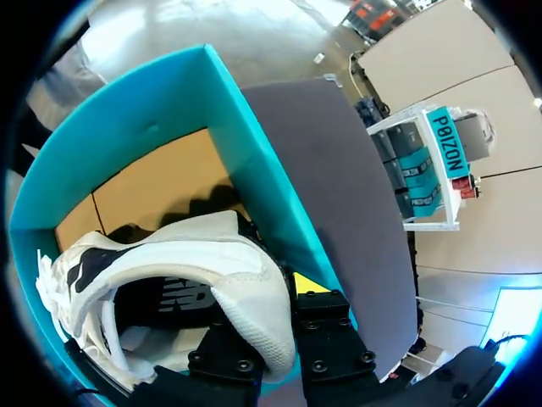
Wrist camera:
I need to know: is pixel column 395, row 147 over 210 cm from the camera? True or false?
False.
